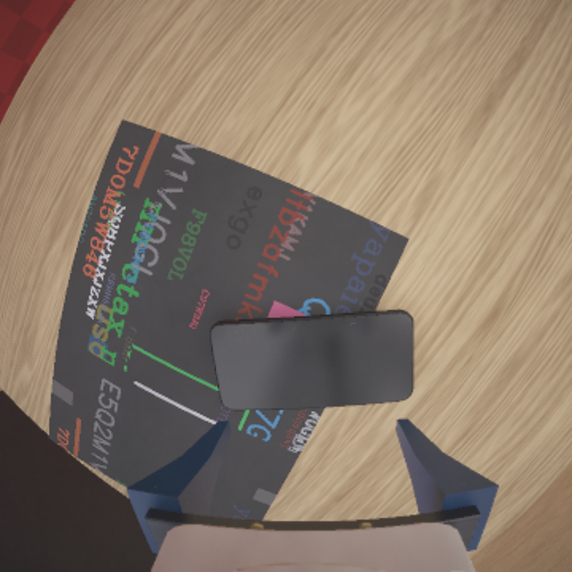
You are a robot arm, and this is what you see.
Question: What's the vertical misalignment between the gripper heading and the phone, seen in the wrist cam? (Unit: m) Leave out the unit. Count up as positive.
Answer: 0.003

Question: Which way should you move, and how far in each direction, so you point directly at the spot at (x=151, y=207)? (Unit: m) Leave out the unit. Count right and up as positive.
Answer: -0.127, 0.120

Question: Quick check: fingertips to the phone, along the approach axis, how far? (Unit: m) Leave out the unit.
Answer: 0.089

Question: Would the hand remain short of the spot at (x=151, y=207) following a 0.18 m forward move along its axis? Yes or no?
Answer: no

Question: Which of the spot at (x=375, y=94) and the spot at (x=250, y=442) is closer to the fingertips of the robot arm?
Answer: spot at (x=250, y=442)

